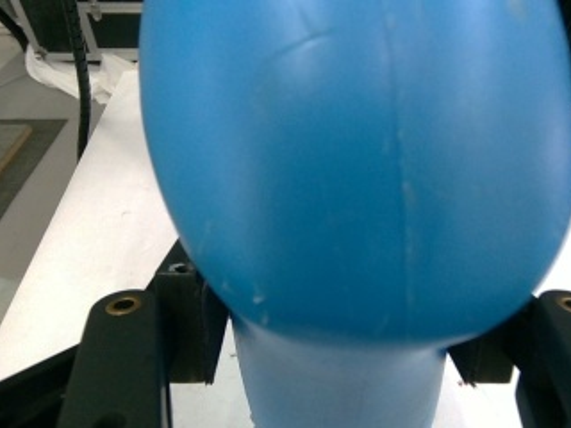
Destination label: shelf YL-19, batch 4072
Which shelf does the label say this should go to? The label says it should go to shelf YL-19.
What's the distance to the bottle at (357,170) from the camera position? Round it. 4 centimetres
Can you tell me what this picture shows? A large, smooth, rounded blue object with a paler lower part sits between two black gripper fingers, above a white surface.
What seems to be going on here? Grasping a blue object
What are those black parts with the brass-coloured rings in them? They look like the fingers of a gripper.
How far is the bottle at (357,170) away from the surface at (182,353)? Round it. 5 centimetres
